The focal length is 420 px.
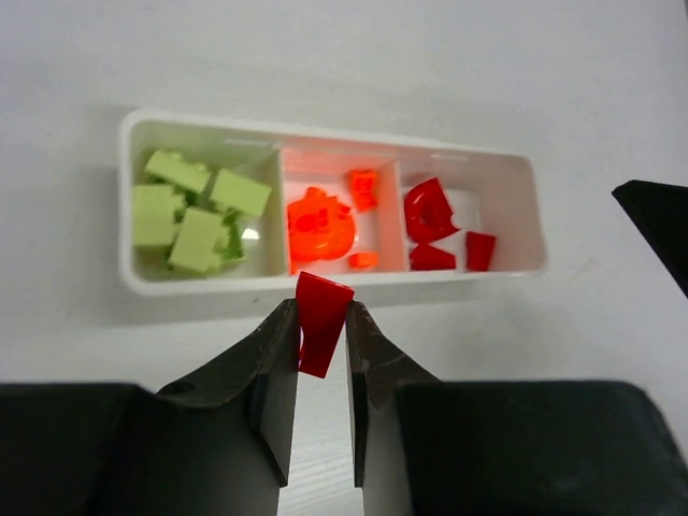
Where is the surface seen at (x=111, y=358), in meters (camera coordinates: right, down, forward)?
(-0.141, 0.056, 0.249)

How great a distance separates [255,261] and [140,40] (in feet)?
0.56

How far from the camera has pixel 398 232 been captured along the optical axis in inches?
11.86

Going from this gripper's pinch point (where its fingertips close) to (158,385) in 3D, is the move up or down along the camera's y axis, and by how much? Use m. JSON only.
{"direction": "down", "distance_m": 0.059}

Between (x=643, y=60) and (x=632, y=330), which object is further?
(x=643, y=60)

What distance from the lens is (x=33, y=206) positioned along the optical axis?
24.5cm

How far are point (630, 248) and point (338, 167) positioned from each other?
0.36 m

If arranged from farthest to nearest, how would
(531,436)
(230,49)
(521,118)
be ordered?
1. (521,118)
2. (230,49)
3. (531,436)

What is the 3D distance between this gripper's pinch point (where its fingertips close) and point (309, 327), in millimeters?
11

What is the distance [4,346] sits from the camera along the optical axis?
0.23 m

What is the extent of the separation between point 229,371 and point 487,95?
40.6cm

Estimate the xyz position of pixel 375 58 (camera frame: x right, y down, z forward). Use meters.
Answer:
(0.025, -0.177, 0.360)

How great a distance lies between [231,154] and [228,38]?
0.11 meters

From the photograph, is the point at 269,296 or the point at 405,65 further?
the point at 405,65

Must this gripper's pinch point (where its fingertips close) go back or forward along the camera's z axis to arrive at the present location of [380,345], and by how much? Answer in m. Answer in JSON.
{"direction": "back", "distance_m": 0.048}

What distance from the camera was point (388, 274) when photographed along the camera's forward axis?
262mm

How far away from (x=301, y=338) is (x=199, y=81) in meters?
0.23

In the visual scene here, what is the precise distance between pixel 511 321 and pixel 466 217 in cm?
10.3

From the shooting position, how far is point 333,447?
0.971 feet

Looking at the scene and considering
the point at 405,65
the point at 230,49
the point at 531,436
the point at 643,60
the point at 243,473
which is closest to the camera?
the point at 531,436

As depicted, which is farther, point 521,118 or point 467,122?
point 521,118

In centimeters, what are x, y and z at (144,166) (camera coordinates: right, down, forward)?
(-11.2, -5.4, 23.2)

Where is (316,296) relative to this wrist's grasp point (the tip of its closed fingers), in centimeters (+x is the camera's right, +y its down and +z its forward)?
(-0.5, -0.5, 0.4)

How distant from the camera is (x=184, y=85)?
291 millimetres

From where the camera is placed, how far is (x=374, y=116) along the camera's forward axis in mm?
351

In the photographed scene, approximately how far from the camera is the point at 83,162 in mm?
258

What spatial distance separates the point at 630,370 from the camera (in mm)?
434
